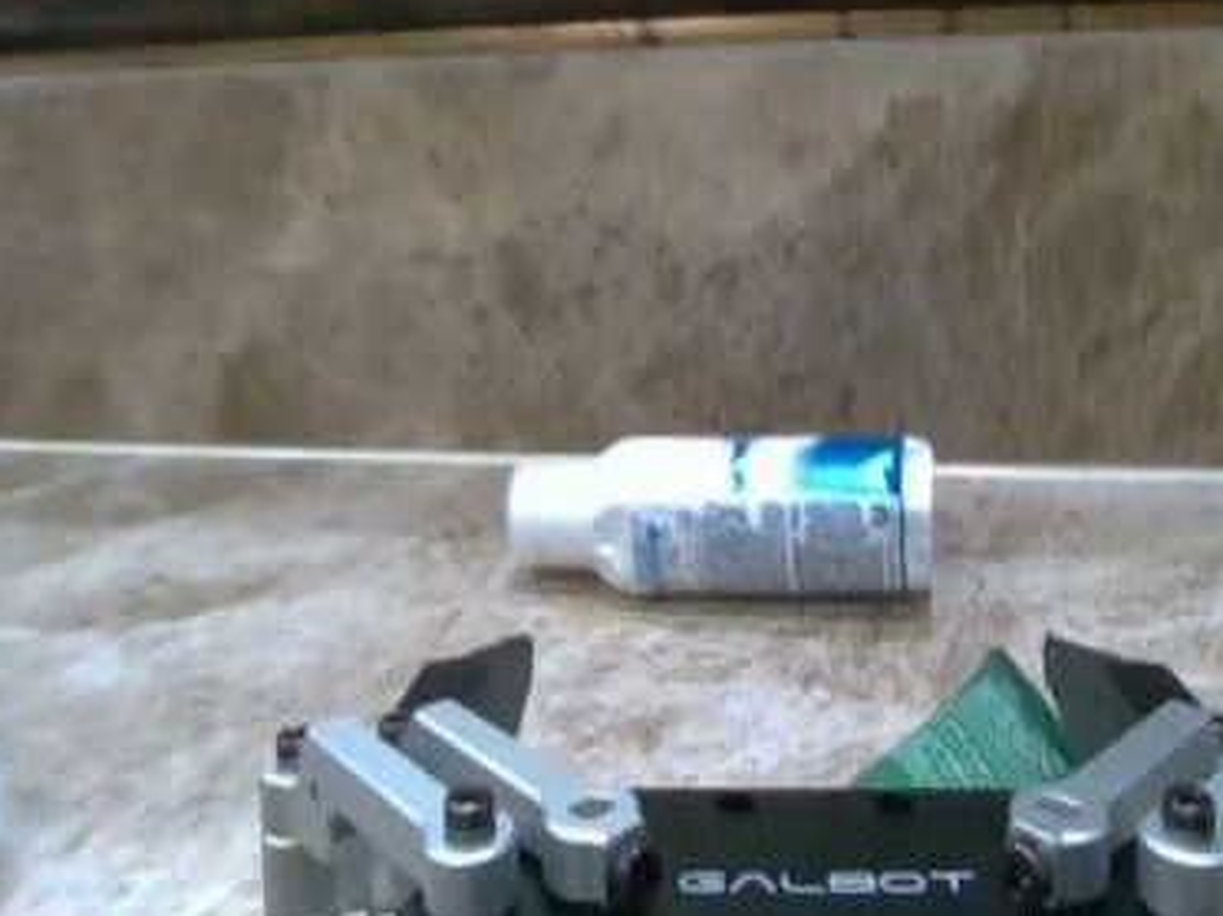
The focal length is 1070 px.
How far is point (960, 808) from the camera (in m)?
0.137
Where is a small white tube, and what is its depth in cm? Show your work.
Location: (726, 512)
Endpoints: (506, 517), (931, 517)
Apparent size = 931 - 506 = 425 px
Actual size ~ 14.1 cm
Distance = focal length * actual size / apparent size = 1070 * 14.1 / 425 = 35.5 cm
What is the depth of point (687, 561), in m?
0.346
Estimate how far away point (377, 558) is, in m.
0.390
